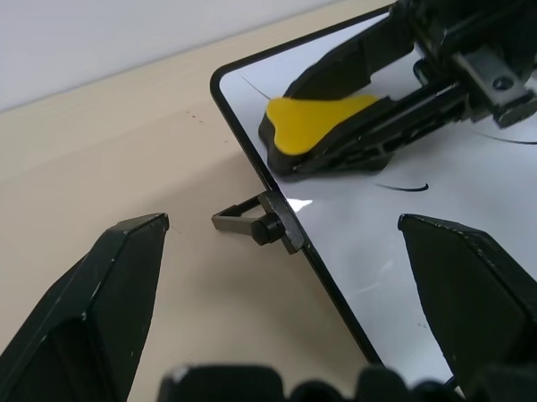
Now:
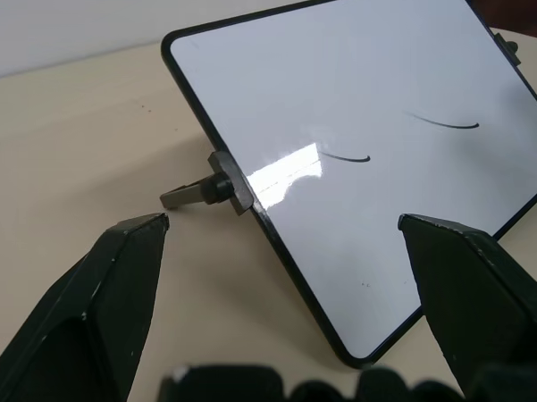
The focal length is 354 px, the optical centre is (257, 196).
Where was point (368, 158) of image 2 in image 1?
[426, 187]
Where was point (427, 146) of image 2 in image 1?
[493, 168]
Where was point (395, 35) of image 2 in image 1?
hidden
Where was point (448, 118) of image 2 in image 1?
[519, 133]
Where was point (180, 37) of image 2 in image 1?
[229, 72]
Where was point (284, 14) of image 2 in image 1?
[334, 35]
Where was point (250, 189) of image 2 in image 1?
[300, 226]
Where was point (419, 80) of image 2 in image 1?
hidden
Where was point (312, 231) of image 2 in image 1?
[364, 269]
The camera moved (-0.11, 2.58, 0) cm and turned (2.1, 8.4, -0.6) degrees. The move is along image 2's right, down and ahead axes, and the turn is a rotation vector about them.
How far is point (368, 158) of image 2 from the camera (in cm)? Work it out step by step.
Same point in image 1: (426, 187)
Lens distortion: small
With the camera's turn undone = (426, 187) rotated by (-2.1, -8.4, 0.6) degrees = (366, 202)
Parallax in y = 202 - 158 = 44 px
Pixels from centre = 202 - 196 = 6 px
Depth = (focal length * move down - pixels from centre * move ahead) / parallax = (354 * 2.58 - 6 * 0) / 44 = (913.32 - 0) / 44 = 913.32 / 44 = 20.8 cm
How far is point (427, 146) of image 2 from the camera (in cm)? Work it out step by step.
Same point in image 1: (493, 168)
Lens distortion: small
With the camera's turn undone = (493, 168) rotated by (-2.1, -8.4, 0.6) degrees = (424, 185)
Parallax in y = 185 - 146 = 39 px
Pixels from centre = 185 - 196 = -11 px
Depth = (focal length * move down - pixels from centre * move ahead) / parallax = (354 * 2.58 - (-11) * 0) / 39 = (913.32 - 0) / 39 = 913.32 / 39 = 23.4 cm
